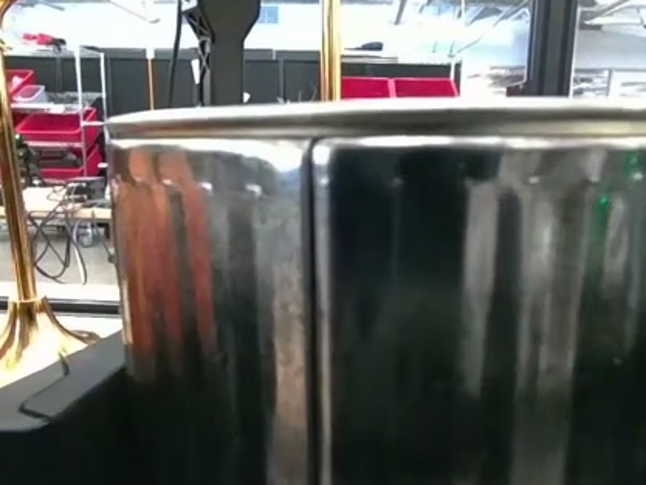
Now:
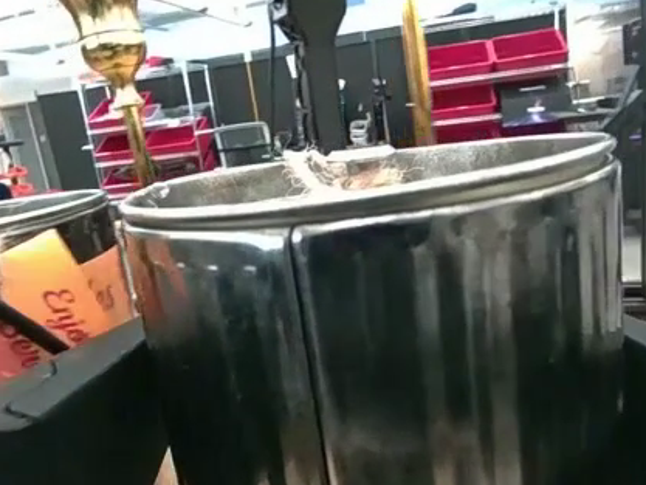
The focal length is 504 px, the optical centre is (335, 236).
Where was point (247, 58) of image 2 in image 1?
[149, 54]
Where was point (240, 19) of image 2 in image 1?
[147, 14]
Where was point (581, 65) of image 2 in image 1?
hidden
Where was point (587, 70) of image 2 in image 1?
hidden
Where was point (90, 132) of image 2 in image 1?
out of view
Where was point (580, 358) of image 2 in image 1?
on the gripper
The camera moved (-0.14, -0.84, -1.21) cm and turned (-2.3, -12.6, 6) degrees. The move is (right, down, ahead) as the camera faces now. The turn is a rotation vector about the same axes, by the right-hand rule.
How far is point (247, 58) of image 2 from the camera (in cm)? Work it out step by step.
Match in image 1: (149, 54)
Lens distortion: small
Without the rotation = (149, 54) rotated by (2.3, 12.6, -6) degrees = (248, 56)
Disparity in y = 56 − 58 = -2 px, too small to triangulate
Depth ≈ 468.9 cm
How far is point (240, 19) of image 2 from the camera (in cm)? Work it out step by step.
Match in image 1: (147, 14)
Lens distortion: small
Without the rotation = (147, 14) rotated by (2.3, 12.6, -6) degrees = (241, 18)
Disparity in x = 241 − 240 = 1 px, too small to triangulate
Depth ≈ 478.2 cm
